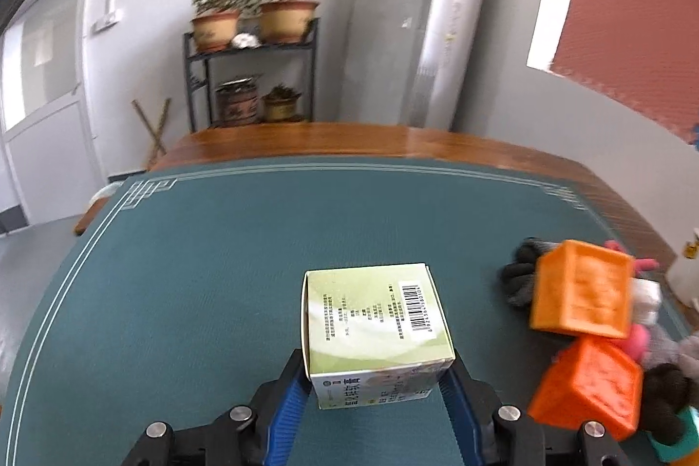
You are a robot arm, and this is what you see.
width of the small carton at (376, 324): 5 cm
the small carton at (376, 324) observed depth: 10 cm
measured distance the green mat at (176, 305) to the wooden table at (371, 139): 40 cm
